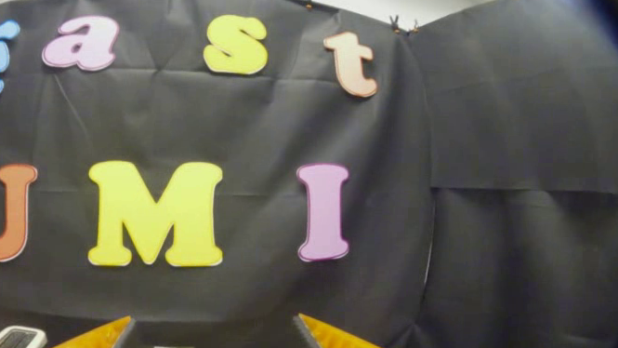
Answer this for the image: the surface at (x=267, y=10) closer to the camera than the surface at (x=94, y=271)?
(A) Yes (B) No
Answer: B
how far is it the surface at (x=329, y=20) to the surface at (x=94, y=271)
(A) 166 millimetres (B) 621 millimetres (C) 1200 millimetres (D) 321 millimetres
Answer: C
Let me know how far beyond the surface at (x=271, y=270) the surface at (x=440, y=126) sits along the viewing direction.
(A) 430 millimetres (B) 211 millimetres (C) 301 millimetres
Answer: B
